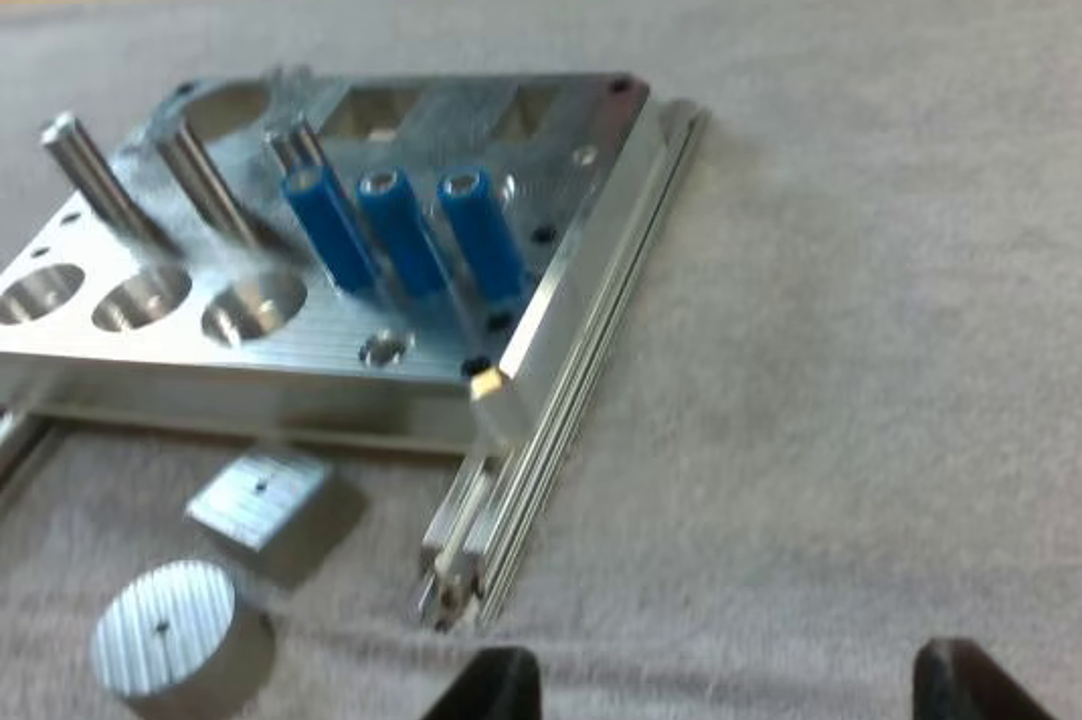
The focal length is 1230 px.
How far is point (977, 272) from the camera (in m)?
0.475
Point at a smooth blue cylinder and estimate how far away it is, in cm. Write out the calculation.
Position in the image: (389, 203)
Endpoints: (376, 173), (428, 294)
Size in the image = sqrt((428 - 376)^2 + (294 - 173)^2) = 132 px
Physical size ≈ 4.7 cm
Distance from the camera = focal length * physical size / size in the image = 1230 * 4.7 / 132 = 43.8 cm
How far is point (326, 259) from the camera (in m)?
0.446
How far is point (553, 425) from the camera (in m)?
0.443
